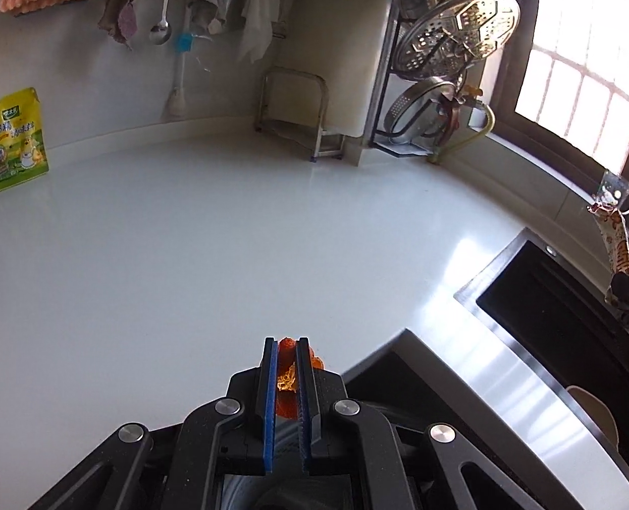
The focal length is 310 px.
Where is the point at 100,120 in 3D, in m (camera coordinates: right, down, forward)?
(-0.408, -0.272, 0.456)

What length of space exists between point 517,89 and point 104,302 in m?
1.053

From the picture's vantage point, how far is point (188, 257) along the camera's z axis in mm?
308

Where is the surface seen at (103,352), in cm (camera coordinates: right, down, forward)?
(-16.7, 7.7, 19.7)

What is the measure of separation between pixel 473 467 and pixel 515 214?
772 mm

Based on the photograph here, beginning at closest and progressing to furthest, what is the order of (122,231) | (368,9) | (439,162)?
(122,231)
(368,9)
(439,162)

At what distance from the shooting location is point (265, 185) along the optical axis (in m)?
0.468

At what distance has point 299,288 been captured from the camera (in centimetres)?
30.4

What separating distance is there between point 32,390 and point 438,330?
0.376m

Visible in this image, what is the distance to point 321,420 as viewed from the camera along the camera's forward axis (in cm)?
7.2

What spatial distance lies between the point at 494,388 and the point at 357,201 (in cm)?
33.8

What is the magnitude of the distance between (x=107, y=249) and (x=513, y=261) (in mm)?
611

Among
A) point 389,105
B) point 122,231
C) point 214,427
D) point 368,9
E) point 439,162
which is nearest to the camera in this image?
point 214,427

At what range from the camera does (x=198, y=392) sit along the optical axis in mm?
196

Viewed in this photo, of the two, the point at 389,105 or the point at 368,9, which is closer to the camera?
the point at 368,9

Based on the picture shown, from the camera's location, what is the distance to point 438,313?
31.5 centimetres

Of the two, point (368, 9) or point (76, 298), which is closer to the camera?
point (76, 298)

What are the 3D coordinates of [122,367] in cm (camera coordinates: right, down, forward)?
(-14.6, 8.6, 19.2)

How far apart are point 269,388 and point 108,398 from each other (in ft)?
0.564

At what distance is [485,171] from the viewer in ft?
2.288

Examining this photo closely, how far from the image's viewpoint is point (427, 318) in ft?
1.006

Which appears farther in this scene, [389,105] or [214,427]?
[389,105]

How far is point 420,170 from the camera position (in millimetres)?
701
